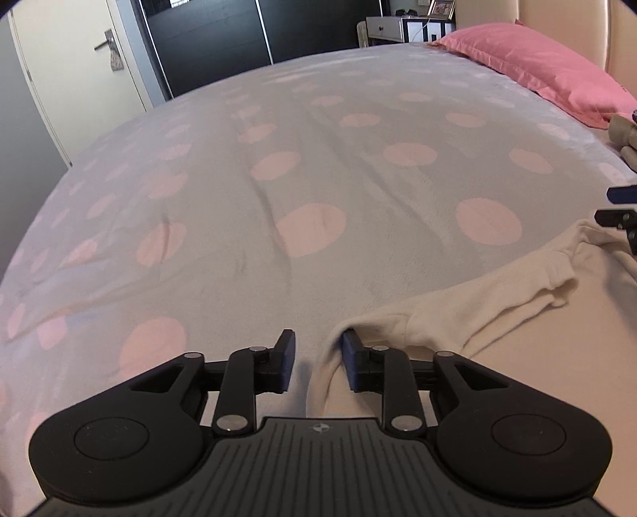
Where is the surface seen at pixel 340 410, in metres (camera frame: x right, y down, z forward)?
(0.012, 0.082, 0.155)

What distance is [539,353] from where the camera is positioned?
15.9 cm

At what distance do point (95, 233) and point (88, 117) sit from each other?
1939 millimetres

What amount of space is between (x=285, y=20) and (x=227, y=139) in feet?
5.849

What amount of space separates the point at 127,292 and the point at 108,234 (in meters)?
0.157

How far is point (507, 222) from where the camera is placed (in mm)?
250

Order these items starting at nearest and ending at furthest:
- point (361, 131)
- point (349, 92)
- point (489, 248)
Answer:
1. point (489, 248)
2. point (361, 131)
3. point (349, 92)

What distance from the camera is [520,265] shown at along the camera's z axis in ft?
0.607

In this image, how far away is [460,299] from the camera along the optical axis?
0.170 metres

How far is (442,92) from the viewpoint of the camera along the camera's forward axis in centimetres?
53.7

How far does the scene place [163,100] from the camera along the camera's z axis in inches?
63.12

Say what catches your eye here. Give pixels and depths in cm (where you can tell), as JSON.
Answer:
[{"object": "white door", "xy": [80, 64]}, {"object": "cream garment", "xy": [497, 302], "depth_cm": 17.0}]

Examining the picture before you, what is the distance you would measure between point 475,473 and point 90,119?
243.1 centimetres

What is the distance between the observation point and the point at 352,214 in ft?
0.946

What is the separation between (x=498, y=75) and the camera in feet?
2.146

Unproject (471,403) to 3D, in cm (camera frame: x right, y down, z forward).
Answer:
(3.8, 3.4, 6.1)

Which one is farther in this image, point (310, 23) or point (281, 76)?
point (310, 23)

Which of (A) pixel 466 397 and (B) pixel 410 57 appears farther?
(B) pixel 410 57
